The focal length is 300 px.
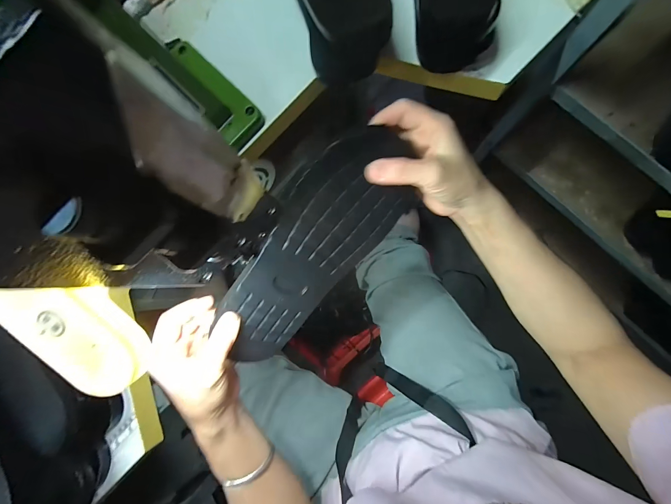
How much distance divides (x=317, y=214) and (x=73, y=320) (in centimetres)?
17.4

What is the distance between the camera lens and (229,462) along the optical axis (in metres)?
0.30

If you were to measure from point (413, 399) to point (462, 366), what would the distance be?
9.4 cm

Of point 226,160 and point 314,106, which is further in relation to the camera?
point 314,106

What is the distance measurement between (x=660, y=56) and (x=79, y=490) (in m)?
1.01

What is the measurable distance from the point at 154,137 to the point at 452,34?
459 millimetres

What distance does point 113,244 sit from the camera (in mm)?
87

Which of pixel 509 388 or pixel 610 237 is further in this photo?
pixel 610 237

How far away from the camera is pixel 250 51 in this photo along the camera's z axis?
1.518 feet

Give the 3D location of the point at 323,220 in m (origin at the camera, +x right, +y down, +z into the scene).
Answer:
(-0.011, -0.028, 0.264)

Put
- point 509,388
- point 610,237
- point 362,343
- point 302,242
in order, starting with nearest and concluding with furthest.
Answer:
1. point 302,242
2. point 509,388
3. point 610,237
4. point 362,343

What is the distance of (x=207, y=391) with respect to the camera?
0.26 m

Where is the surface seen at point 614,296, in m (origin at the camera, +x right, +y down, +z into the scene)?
(0.771, 0.123, 0.821)

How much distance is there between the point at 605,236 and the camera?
2.229 ft

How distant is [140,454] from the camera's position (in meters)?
0.40

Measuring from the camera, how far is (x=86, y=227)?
7.9cm

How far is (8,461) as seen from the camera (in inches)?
13.23

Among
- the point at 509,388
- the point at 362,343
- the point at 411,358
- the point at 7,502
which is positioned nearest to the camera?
the point at 7,502

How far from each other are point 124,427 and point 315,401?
0.27 m

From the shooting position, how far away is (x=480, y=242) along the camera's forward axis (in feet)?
1.02

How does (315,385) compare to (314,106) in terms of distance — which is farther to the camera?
(315,385)

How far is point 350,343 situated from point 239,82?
73.8cm

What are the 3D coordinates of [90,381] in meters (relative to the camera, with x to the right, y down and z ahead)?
(-0.107, 0.056, 0.130)
